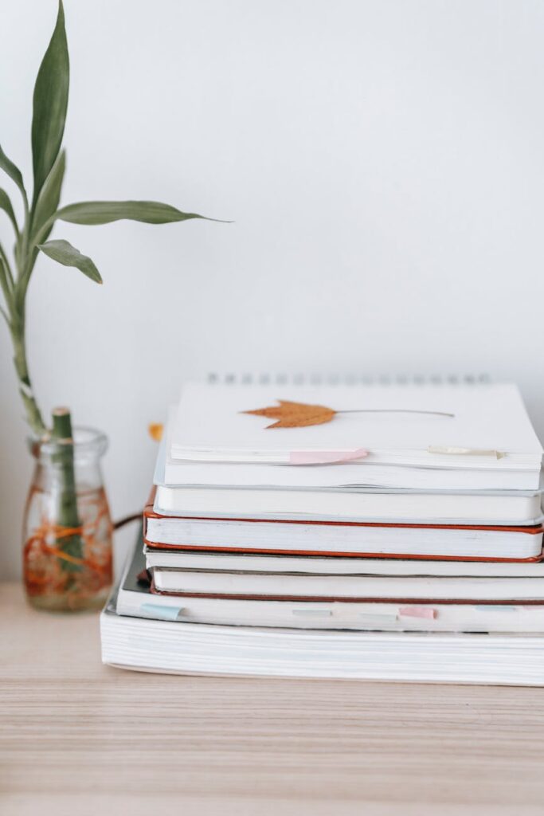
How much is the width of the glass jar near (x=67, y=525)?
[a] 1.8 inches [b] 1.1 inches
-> [a] 1.8 inches
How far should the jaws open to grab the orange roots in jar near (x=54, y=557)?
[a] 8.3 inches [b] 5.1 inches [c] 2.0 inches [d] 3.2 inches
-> [c] 2.0 inches
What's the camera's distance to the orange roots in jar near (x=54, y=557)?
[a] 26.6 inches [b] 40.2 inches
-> [a] 26.6 inches
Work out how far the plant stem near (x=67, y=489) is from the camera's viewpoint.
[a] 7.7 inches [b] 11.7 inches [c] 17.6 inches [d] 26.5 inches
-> [d] 26.5 inches
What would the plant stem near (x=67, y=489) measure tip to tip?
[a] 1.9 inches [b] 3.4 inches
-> [b] 3.4 inches
